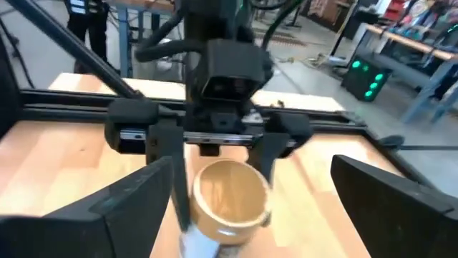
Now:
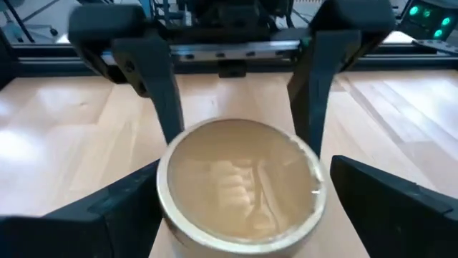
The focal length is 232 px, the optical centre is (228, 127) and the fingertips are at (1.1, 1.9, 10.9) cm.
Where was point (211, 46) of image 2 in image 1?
[201, 134]
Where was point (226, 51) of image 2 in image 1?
[211, 138]
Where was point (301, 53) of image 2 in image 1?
[254, 144]
